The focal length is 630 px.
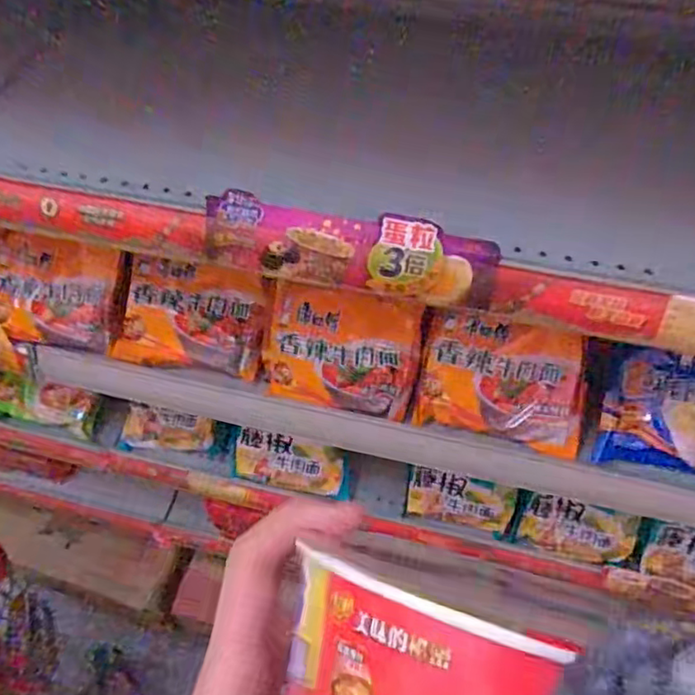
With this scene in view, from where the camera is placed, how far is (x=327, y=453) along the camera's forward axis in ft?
2.626

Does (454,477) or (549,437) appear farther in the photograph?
(454,477)

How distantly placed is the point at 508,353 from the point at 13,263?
19.56 inches

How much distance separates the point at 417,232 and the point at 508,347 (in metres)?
0.209

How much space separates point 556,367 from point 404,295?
22.1cm

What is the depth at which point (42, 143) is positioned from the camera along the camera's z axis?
1.908 ft

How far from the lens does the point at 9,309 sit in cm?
65.0

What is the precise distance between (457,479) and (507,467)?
62 millimetres

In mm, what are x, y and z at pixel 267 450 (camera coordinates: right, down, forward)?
(-105, 134, 821)

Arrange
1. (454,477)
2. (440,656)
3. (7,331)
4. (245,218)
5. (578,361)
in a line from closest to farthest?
(440,656)
(245,218)
(578,361)
(7,331)
(454,477)

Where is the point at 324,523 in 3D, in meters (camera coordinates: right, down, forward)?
(-0.008, 0.061, 0.219)

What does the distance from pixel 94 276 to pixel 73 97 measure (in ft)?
0.550

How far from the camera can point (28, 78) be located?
1.800 ft

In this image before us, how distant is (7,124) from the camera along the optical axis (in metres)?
0.558

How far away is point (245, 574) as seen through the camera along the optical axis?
8.55 inches

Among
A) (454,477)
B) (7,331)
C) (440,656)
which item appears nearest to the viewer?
(440,656)

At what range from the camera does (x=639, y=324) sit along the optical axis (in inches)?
15.61

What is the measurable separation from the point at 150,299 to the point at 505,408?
0.362 meters

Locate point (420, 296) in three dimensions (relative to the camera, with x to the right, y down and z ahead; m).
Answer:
(0.050, -0.034, 0.427)

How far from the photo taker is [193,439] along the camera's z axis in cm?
84.0

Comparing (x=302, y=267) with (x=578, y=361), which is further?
(x=578, y=361)

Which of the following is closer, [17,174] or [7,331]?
[17,174]

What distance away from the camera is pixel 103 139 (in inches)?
23.97
